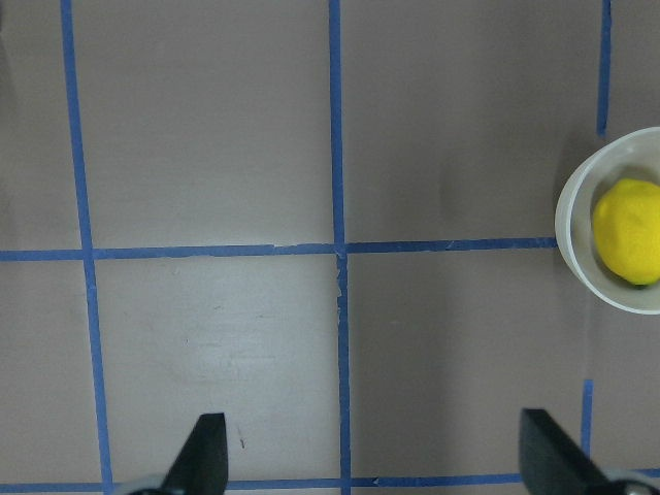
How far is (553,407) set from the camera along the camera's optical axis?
18.60 inches

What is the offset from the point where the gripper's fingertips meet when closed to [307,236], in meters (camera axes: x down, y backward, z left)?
(-0.068, -0.290, 0.037)

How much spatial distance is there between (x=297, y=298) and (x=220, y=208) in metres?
0.112

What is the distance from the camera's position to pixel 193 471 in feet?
0.373

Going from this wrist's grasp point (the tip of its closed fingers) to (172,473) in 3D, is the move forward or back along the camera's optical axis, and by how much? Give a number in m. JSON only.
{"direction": "back", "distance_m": 0.048}

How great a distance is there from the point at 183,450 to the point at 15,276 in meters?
0.427

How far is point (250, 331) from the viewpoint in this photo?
46.3 centimetres

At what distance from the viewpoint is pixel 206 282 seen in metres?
0.457

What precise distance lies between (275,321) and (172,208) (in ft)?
0.473

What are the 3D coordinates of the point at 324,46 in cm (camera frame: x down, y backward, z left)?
(-17.9, -42.8, 0.9)

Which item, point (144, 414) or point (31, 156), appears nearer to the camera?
point (31, 156)

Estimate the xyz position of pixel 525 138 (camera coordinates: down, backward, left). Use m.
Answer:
(-0.099, -0.439, -0.176)

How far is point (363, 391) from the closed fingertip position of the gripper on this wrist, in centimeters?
32.2

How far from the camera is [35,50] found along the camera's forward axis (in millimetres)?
428

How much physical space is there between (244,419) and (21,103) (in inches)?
14.33

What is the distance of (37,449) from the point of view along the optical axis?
47.9cm

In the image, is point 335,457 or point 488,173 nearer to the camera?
point 488,173

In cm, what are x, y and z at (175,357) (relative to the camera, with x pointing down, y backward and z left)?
(10.8, -46.6, 15.5)

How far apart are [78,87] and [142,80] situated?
5.9 cm

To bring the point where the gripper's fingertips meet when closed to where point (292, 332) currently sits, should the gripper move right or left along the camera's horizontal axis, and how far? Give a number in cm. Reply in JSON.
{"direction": "left", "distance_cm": 5.3}

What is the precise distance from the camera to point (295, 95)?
0.434m

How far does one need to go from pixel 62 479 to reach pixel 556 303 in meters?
0.524

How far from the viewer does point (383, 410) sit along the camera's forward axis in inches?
18.63

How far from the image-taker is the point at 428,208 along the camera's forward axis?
44.7cm
